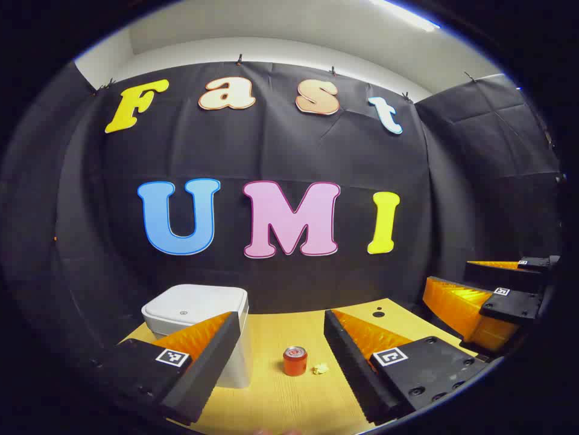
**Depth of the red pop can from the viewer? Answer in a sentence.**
The distance from the camera to the red pop can is 0.374 metres.

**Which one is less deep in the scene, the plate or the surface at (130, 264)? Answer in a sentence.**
The camera can't see the plate from here.

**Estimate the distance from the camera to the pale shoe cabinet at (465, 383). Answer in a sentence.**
No pale shoe cabinet in view, so I can't say.

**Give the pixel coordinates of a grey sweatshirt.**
The camera can't see the grey sweatshirt from here.

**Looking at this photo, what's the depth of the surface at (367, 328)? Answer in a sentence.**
The surface at (367, 328) sits 0.104 metres from the camera.

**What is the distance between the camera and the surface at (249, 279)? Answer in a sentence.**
The depth at the surface at (249, 279) is 0.709 metres.

